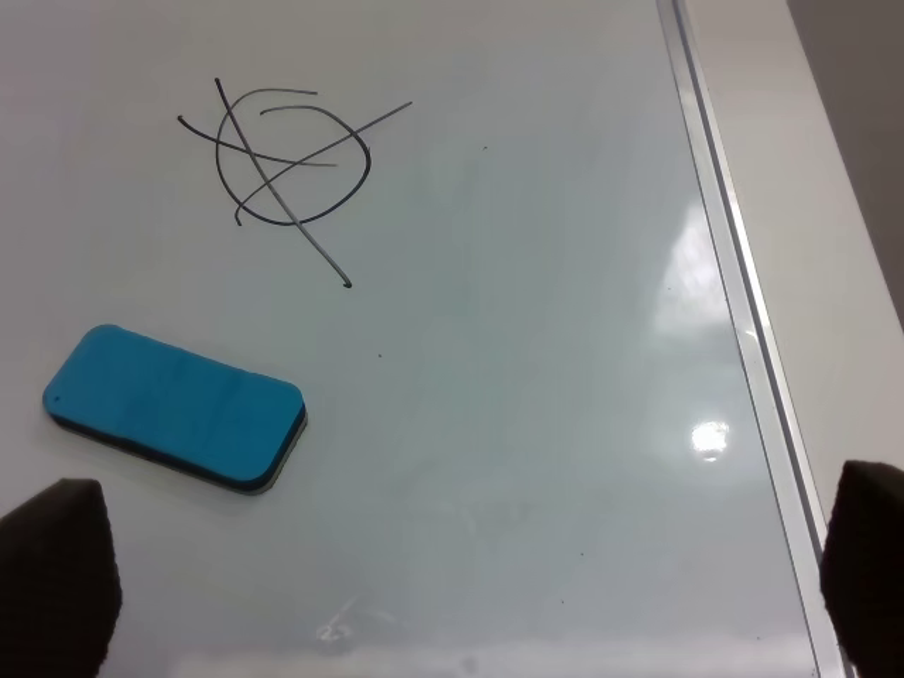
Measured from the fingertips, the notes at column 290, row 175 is 39.5 centimetres away.
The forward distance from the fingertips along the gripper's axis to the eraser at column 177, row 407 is 24.1 centimetres.
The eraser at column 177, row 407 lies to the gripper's left.
